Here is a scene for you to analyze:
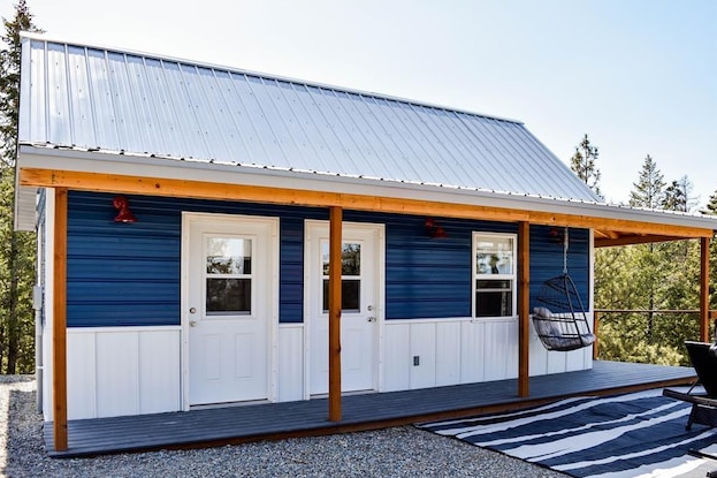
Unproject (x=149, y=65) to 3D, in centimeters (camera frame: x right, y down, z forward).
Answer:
(-232, -192, 707)

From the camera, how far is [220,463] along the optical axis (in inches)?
177

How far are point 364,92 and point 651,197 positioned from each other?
97.8 ft

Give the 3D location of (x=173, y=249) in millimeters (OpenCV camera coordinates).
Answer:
(-1692, 94, 5837)

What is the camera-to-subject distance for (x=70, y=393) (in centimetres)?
538

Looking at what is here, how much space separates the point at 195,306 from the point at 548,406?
372 cm

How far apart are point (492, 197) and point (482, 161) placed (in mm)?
2249

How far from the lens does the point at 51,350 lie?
5393mm

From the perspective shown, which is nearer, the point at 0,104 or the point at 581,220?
the point at 581,220

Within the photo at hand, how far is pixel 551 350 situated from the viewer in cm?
778

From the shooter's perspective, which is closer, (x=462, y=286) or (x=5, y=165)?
(x=462, y=286)

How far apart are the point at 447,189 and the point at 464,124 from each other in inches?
144

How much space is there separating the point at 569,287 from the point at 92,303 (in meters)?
5.87

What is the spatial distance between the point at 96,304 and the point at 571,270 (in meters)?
5.97

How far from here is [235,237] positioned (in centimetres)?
623

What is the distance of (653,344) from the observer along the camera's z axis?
25.0 m

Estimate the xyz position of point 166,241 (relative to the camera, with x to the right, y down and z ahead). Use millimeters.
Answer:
(-1748, 21, 5813)

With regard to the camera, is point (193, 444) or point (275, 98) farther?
point (275, 98)

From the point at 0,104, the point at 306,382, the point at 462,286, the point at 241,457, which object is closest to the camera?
the point at 241,457

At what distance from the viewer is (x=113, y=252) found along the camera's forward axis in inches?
220

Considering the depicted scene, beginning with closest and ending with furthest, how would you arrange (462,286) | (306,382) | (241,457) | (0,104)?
(241,457)
(306,382)
(462,286)
(0,104)

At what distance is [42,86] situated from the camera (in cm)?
587

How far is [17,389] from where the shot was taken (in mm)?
8018
